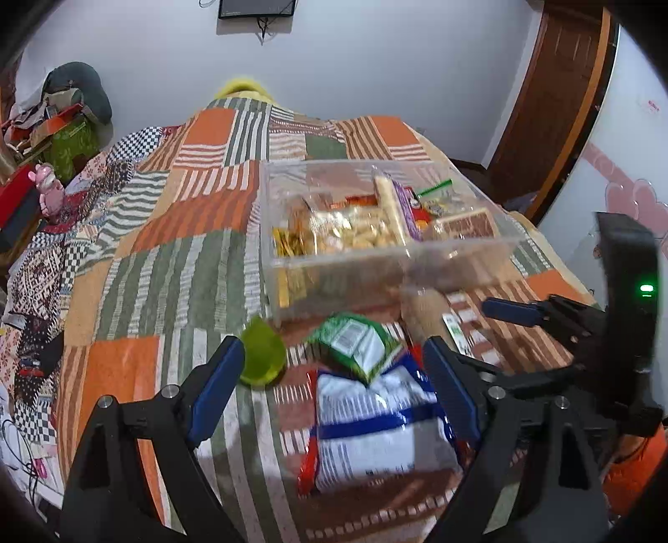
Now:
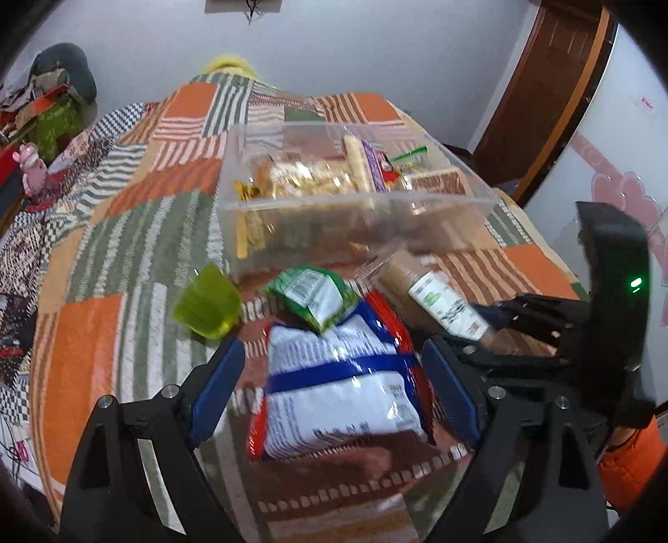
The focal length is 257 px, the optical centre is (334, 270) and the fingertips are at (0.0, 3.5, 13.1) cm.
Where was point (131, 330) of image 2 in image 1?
[173, 374]
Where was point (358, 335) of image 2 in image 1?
[402, 384]
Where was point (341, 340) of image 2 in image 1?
[389, 392]
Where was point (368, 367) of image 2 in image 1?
[415, 417]
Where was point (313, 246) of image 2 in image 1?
[350, 291]
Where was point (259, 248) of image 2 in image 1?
[300, 297]
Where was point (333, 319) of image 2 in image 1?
[377, 367]
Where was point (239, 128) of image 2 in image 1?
[266, 165]
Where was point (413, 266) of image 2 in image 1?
[444, 306]
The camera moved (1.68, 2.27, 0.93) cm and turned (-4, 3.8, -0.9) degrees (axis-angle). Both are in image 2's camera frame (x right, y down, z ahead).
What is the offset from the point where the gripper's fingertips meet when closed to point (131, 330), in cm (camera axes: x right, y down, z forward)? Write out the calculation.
In image 1: (173, 374)
Lens distortion: too large to triangulate
Depth ≈ 14.7 cm
Right of the camera ≈ -15.6 cm
Down from the camera ≈ 4.6 cm
Offset = (right, down, depth) - fingertips = (-15.6, 4.6, 14.7) - (0.0, 3.5, 13.1) = (-15.6, 1.1, 1.6) cm
If I closed now, would that point be between the fingertips? no
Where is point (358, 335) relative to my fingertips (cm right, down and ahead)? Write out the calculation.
In image 1: (402, 384)
Lens distortion: too large to triangulate
Depth ≈ 12.4 cm
Right of the camera = (x - centre x) × depth / focal length = (358 - 334) × 12.4 / 257 = 1.2 cm
Down from the camera = (y - centre y) × depth / focal length = (335 - 270) × 12.4 / 257 = 3.1 cm
Offset = (right, down, depth) - fingertips = (1.2, 3.1, 12.4) - (0.0, 3.5, 13.1) = (1.2, -0.4, -0.7) cm
If I closed now, would that point be between the fingertips? yes
